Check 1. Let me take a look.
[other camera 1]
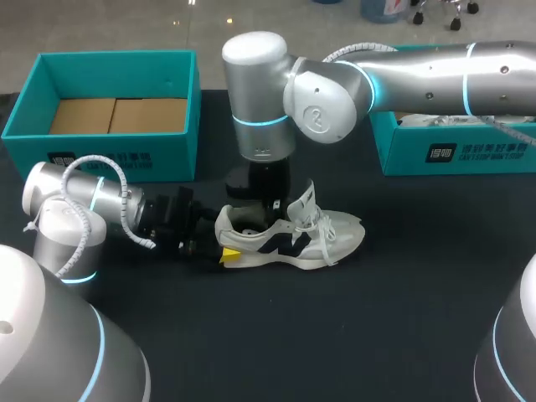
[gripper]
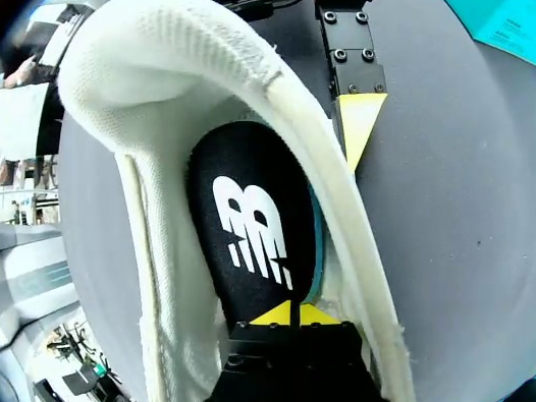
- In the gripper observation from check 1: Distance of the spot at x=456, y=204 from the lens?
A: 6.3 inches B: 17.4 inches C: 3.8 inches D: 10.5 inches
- C
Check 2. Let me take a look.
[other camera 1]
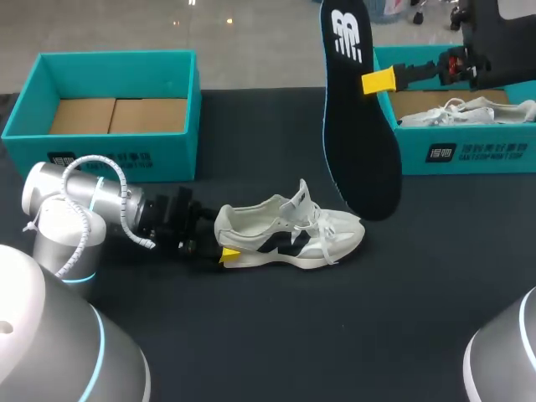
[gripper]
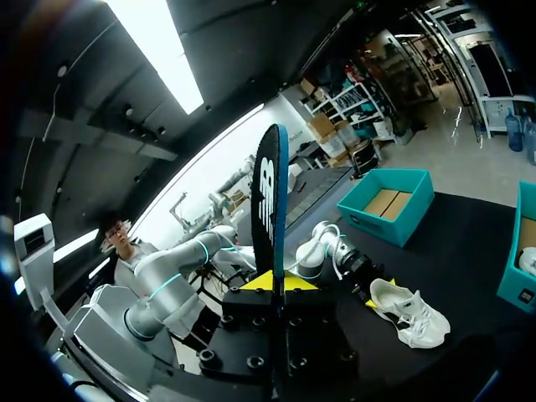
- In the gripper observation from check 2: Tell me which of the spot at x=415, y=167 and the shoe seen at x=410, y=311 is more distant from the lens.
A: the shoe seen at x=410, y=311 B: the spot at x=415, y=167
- B
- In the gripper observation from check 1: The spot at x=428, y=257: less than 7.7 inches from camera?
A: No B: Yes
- B
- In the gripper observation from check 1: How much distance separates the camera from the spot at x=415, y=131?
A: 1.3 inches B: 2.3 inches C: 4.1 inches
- C
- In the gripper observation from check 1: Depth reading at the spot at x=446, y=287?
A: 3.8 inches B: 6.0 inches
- A
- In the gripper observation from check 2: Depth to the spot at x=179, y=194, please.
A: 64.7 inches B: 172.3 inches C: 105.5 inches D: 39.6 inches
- B
